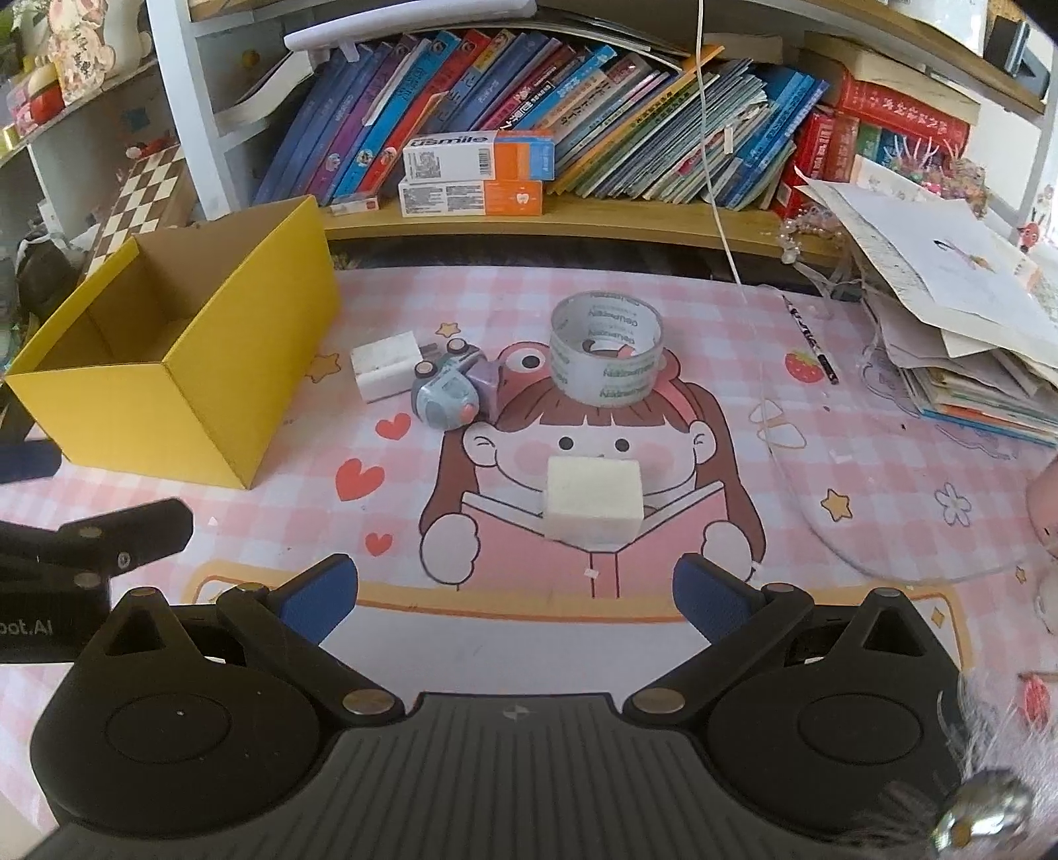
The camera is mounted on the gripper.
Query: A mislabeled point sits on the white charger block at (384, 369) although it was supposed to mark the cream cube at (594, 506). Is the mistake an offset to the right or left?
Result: Left
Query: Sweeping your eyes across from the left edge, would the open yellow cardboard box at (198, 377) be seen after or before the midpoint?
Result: Before
